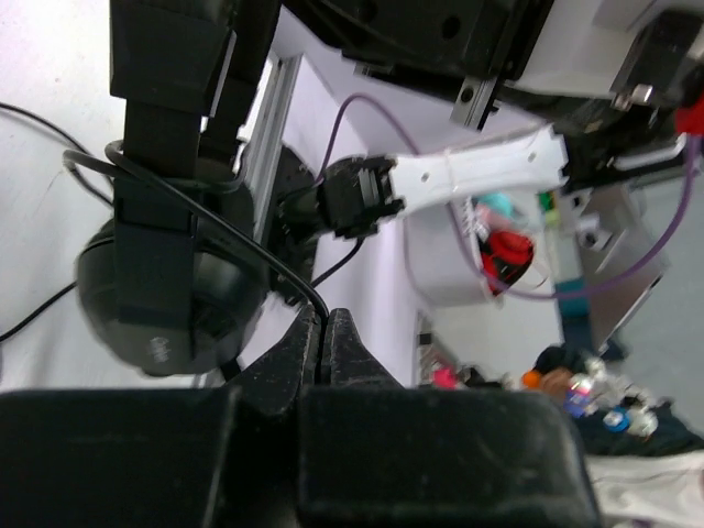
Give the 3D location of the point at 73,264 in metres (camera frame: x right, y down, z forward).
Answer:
(-0.193, -0.003, 0.306)

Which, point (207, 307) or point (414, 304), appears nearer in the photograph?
point (207, 307)

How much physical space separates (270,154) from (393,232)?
15.16 inches

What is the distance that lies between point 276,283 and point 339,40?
1.145ft

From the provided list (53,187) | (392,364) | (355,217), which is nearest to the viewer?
(53,187)

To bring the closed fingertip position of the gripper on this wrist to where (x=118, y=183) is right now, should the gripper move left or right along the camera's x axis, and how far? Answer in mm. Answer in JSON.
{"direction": "left", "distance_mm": 58}

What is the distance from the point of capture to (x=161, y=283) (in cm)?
13.8

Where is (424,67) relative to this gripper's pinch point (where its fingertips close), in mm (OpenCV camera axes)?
(35, -89, 6)

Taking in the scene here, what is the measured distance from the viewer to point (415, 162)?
0.457m

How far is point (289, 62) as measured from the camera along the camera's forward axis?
26.10 inches

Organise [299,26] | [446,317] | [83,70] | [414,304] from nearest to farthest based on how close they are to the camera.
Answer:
1. [83,70]
2. [299,26]
3. [414,304]
4. [446,317]

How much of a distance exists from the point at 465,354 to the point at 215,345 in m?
1.080

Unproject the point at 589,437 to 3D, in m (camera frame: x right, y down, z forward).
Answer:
(0.627, 0.432, 1.092)

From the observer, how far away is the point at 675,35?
0.318 ft

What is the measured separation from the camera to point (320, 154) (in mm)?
663

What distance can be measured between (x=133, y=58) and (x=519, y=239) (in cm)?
86.2

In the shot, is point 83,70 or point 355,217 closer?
point 83,70

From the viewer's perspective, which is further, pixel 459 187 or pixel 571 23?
pixel 459 187

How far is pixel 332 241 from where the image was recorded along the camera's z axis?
657 mm

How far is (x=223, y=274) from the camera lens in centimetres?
15.8

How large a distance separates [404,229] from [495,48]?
805 millimetres

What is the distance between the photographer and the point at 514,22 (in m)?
0.131

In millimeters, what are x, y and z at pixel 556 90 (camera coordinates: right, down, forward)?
(69, -57, 138)

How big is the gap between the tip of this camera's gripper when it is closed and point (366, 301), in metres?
0.572

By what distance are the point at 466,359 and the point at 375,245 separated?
0.539 meters

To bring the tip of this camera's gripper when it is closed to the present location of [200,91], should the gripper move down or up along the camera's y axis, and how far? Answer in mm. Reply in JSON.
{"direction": "up", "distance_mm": 61}

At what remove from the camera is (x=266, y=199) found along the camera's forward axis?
0.523 meters
